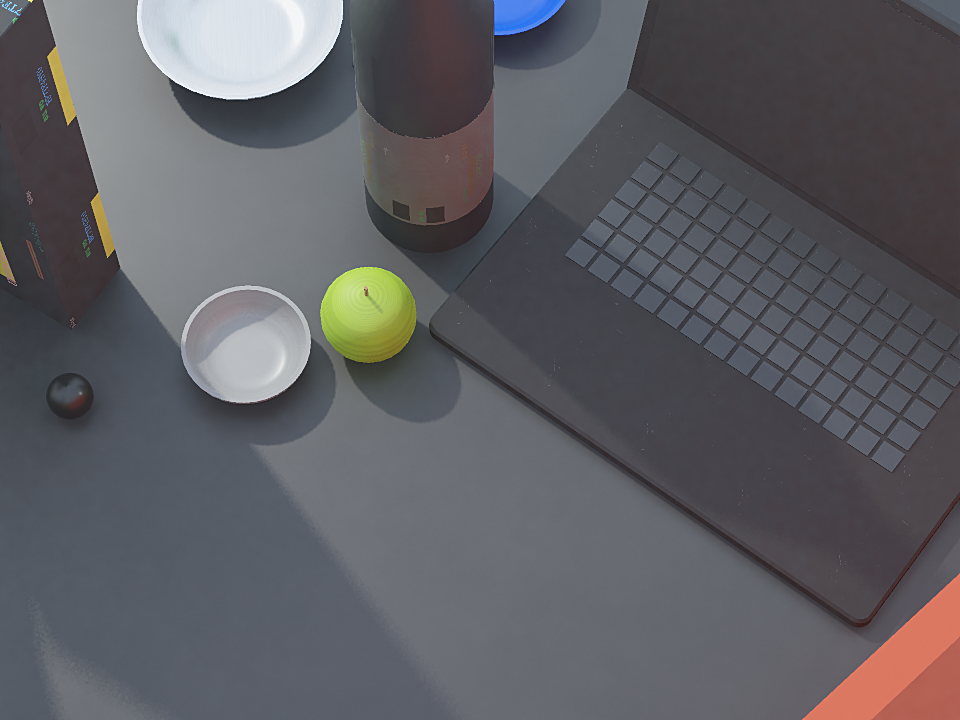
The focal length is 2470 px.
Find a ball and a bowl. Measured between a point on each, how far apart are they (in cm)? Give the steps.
Ball: at (69, 396), depth ≈ 160.9 cm
Bowl: at (245, 344), depth ≈ 165.3 cm
Difference in the image plane ≈ 11.6 cm
Depth difference = 165.3 − 160.9 = 4.4 cm
Distance = √(difference in the image plane² + depth difference²) = √(11.6² + 4.4²) = 12.4 cm
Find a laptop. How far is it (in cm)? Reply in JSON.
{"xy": [755, 284], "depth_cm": 166.1}
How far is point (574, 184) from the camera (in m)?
1.695
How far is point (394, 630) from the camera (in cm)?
157.1
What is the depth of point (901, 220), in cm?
164.1
